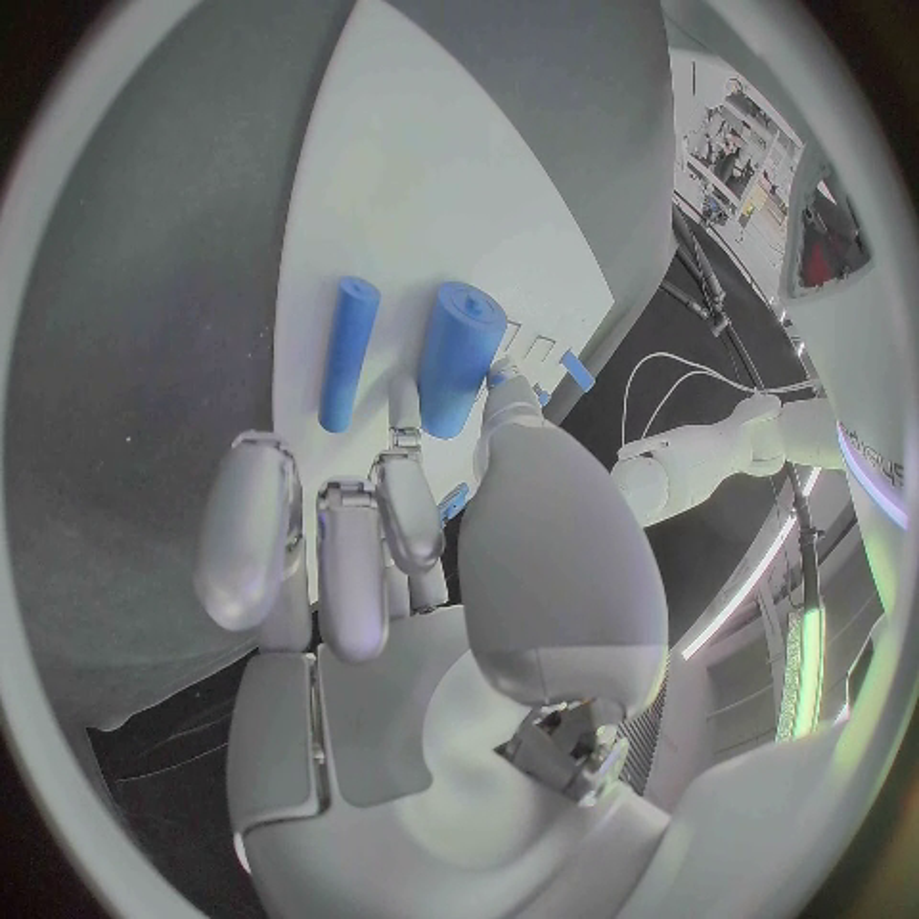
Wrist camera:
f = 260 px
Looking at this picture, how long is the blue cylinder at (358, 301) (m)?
0.048
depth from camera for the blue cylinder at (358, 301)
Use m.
0.070
